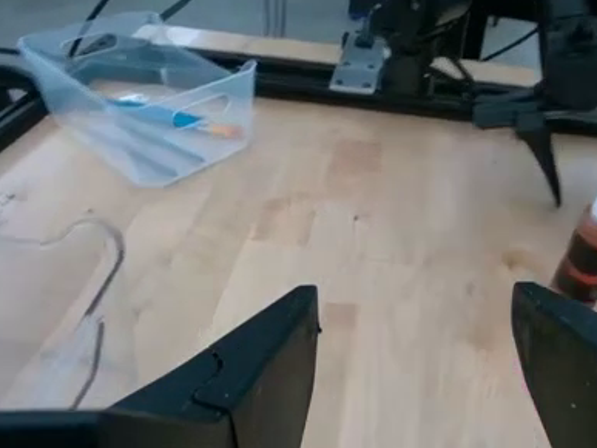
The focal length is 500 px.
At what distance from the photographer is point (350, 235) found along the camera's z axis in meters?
0.401

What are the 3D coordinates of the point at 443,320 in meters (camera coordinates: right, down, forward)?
(0.100, 0.066, 0.335)

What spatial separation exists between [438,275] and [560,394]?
0.960ft

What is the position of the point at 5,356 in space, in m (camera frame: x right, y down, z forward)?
(-0.175, 0.079, 0.327)

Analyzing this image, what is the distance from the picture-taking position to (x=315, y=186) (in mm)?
451

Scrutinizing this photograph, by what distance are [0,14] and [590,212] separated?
3454 mm

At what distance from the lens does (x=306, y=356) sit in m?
0.094

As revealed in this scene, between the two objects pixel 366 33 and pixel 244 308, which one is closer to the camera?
pixel 244 308

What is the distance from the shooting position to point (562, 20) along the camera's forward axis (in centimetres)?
35.2

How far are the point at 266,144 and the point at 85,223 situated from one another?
177mm

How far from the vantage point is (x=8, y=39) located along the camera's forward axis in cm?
275.1

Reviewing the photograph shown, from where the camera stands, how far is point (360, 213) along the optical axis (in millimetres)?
420

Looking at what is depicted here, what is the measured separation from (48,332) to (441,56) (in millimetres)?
536

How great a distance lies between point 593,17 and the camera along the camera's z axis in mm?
346

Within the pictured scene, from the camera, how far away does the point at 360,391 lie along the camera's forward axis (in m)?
0.298

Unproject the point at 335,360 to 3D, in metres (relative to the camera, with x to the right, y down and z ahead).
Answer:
(0.024, 0.086, 0.316)

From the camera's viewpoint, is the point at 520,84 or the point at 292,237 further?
the point at 520,84

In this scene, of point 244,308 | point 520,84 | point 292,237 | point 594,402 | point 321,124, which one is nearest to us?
point 594,402

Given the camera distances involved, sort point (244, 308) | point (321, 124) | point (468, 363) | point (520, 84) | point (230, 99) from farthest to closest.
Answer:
point (520, 84) → point (321, 124) → point (230, 99) → point (244, 308) → point (468, 363)

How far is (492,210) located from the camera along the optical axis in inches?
16.58

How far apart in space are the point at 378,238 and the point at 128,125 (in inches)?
8.52

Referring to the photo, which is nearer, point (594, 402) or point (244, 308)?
point (594, 402)

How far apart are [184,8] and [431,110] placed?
301.1 centimetres
